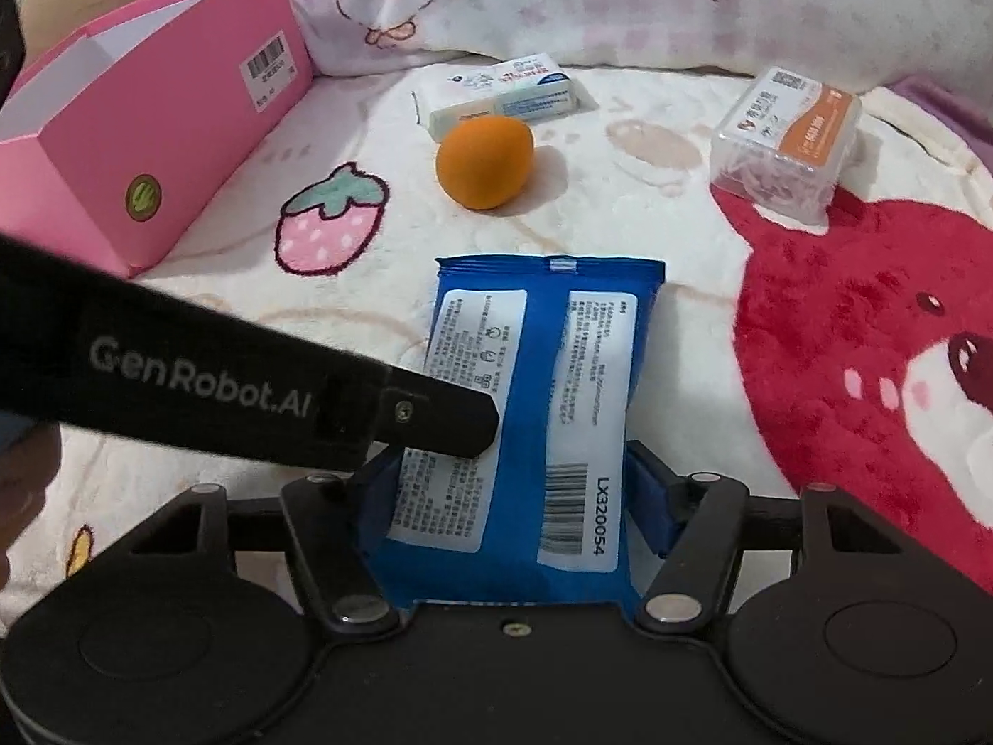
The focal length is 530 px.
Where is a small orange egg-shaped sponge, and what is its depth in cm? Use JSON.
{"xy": [486, 153], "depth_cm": 21.5}
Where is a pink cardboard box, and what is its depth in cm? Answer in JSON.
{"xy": [111, 143], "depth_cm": 19.6}
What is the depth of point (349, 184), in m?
0.256
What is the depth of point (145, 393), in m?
0.052
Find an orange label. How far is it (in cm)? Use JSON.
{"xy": [810, 137], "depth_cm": 19.8}
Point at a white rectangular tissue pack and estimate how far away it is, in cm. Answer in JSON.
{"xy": [529, 89], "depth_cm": 25.5}
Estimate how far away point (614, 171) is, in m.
0.236
